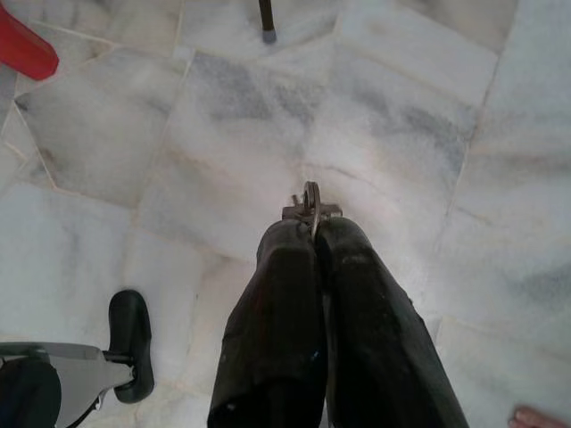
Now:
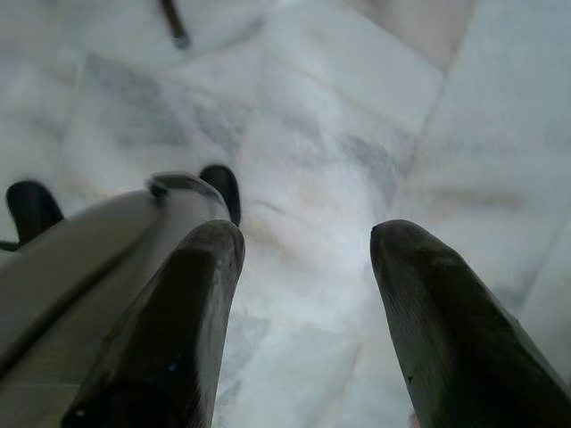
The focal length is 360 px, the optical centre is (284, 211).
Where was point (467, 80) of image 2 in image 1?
[520, 59]
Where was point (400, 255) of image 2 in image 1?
on the gripper
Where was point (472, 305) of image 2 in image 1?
on the gripper
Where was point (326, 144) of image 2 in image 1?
[393, 116]
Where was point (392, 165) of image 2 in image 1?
[456, 134]
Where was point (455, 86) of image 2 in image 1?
[509, 65]
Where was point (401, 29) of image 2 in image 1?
[453, 22]
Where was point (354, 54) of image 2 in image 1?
[413, 42]
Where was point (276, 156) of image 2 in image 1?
[347, 127]
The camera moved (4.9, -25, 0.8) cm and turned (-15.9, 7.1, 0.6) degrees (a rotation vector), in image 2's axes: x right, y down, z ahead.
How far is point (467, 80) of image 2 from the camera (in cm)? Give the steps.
In image 1: (520, 59)
Lens distortion: small
With the camera's turn undone = (520, 59) rotated by (15.9, -7.1, -0.6) degrees = (492, -62)
Shift in y = -62 − 80 = -142 px
Pixels from centre = -62 − 211 = -273 px
Depth = (focal length × move down − pixels from centre × move ahead) ÷ shift = (360 × (-25) − (-273) × 0.8) ÷ (-142) = (-9000 − (-218.4)) ÷ (-142) = -8781.6 ÷ (-142) = 61.8 cm
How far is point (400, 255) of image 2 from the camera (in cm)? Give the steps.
In image 1: it moves with the camera, so can't triangulate
Depth ≈ 8.0 cm
